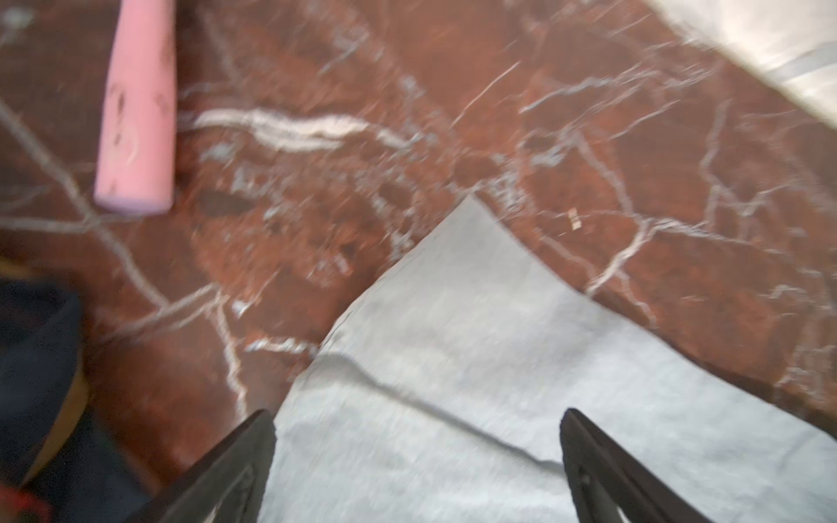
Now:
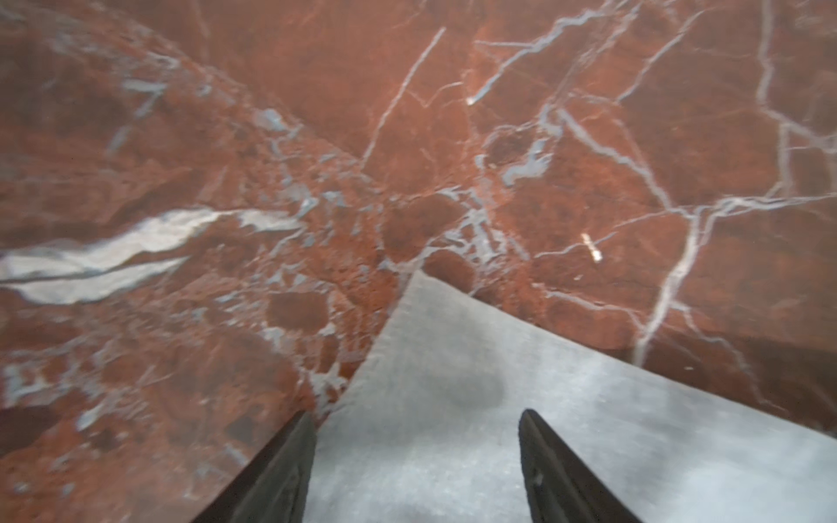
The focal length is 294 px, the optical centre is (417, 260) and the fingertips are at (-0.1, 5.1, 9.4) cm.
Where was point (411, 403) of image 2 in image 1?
[448, 269]
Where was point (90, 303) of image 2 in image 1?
[287, 151]
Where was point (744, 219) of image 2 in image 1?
[676, 236]
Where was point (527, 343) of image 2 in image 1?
[523, 260]
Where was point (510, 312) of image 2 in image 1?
[516, 239]
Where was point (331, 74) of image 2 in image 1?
[447, 69]
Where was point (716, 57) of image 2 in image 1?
[680, 131]
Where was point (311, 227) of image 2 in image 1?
[415, 150]
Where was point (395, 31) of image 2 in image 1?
[490, 56]
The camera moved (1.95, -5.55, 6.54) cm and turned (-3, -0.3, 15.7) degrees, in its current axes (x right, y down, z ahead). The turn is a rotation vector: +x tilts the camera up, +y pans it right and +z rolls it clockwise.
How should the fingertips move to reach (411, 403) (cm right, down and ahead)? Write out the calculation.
In image 1: (448, 269)
Lens distortion: small
Without the rotation = (448, 269) rotated by (3, 0.3, -15.7) degrees = (449, 245)
Parallax in y = 245 − 403 = -158 px
Pixels from centre = 245 − 260 = -15 px
Depth = (focal length × move down − pixels from centre × move ahead) ÷ parallax = (294 × (-5.55) − (-15) × 6.54) ÷ (-158) = (-1631.7 − (-98.1)) ÷ (-158) = -1533.6 ÷ (-158) = 9.7 cm
Right of the camera ≈ -0.2 cm
Down from the camera ≈ 4.4 cm
Offset = (right, down, depth) − fingertips = (-0.2, 4.4, 9.7) − (-0.1, 5.1, 9.4) = (-0.1, -0.7, 0.3) cm
Between the fingers? maybe
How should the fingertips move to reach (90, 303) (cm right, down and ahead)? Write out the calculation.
In image 1: (287, 151)
Lens distortion: small
Without the rotation = (287, 151) rotated by (3, 0.3, -15.7) degrees = (259, 174)
Parallax in x = 259 − 90 = 169 px
Pixels from centre = 259 − 417 = -158 px
Depth = (focal length × move right − pixels from centre × move ahead) ÷ parallax = (294 × 1.95 − (-158) × 6.54) ÷ 169 = (573.3 − (-1033.32)) ÷ 169 = 1606.62 ÷ 169 = 9.5 cm
Right of the camera = (x − centre x) × depth ÷ focal length = (90 − 417) × 9.5 ÷ 294 = -10.6 cm
Down from the camera = (y − centre y) × depth ÷ focal length = (303 − 260) × 9.5 ÷ 294 = 1.4 cm
Offset = (right, down, depth) − fingertips = (-10.6, 1.4, 9.5) − (-0.1, 5.1, 9.4) = (-10.5, -3.7, 0.1) cm
Between the fingers? no
